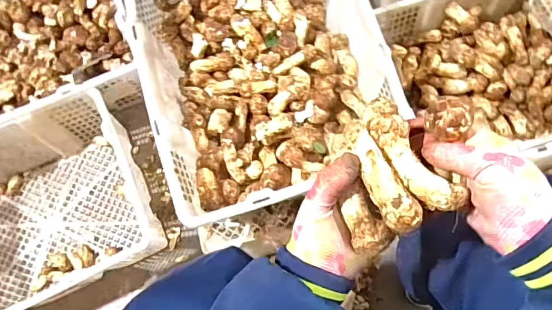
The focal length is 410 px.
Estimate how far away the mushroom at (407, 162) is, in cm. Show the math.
Opposite edges: (367, 105), (457, 210)
Real span ≈ 10.6 cm
Span in pixels = √((457 − 367)² + (210 − 105)²) = 138 px
Depth = focal length × real span ÷ span in pixels = 410 × 10.6 ÷ 138 = 31.5 cm
